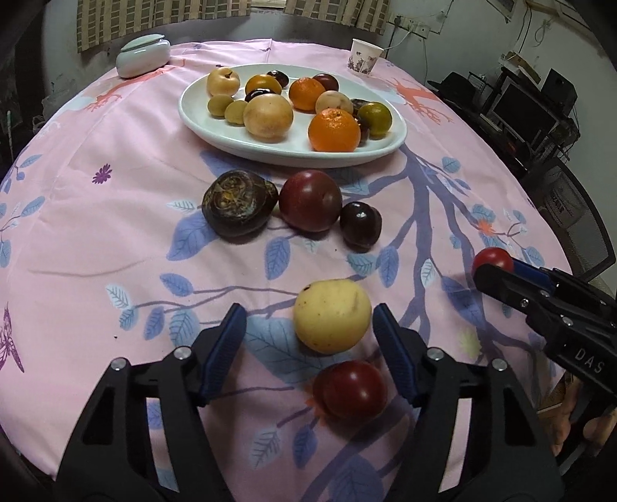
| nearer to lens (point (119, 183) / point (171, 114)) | Point (119, 183). |
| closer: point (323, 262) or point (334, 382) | Point (334, 382). |
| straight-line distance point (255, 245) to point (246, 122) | 12.0 centimetres. |
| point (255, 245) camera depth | 14.4 centimetres. |
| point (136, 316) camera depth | 10.5 centimetres. |
